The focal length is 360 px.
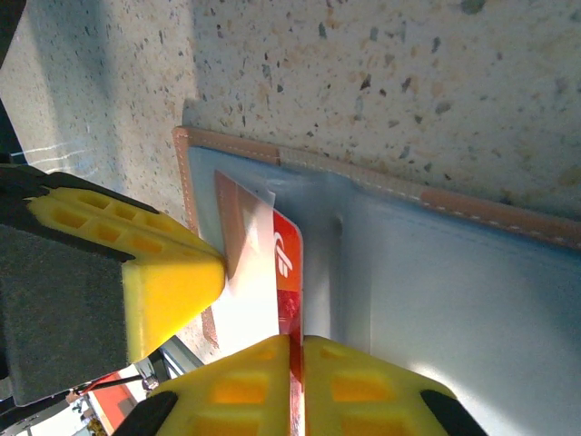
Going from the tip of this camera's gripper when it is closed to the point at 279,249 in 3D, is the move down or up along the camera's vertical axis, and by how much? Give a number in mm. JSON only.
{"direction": "up", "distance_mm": 27}

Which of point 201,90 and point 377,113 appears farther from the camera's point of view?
point 201,90

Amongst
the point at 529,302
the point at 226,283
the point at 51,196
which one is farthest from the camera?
the point at 226,283

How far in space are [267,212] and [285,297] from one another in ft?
0.084

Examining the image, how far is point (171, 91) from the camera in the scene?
0.429 feet

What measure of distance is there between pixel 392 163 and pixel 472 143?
0.017 meters

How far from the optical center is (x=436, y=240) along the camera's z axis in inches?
2.75

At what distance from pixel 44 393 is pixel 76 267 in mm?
43

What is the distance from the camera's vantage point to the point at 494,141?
0.059 m

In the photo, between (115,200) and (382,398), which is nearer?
(382,398)

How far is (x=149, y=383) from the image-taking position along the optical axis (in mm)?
327

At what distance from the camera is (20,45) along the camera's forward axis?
27.3 cm

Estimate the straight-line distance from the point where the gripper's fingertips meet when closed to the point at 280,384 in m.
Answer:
0.028

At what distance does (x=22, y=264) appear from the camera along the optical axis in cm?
9.1

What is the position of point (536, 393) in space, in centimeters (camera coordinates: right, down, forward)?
(4.6, 3.2, 6.6)

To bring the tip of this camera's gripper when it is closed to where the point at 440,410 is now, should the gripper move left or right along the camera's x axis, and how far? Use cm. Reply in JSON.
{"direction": "right", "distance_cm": 2.3}

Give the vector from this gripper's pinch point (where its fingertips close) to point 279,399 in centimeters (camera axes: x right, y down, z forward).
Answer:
(-0.4, -0.4, -3.2)

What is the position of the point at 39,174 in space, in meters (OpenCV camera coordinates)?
(-0.089, -0.016, 0.124)

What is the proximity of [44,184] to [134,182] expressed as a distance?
78 millimetres

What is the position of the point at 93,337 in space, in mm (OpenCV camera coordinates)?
(-57, 33, 102)

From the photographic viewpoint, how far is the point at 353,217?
0.273ft

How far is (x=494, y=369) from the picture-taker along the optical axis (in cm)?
7.0

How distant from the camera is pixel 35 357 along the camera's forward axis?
0.326 feet

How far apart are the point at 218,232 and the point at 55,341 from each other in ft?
0.199

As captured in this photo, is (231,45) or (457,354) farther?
(231,45)

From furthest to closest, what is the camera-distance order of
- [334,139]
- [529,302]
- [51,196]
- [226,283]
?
[226,283], [51,196], [334,139], [529,302]
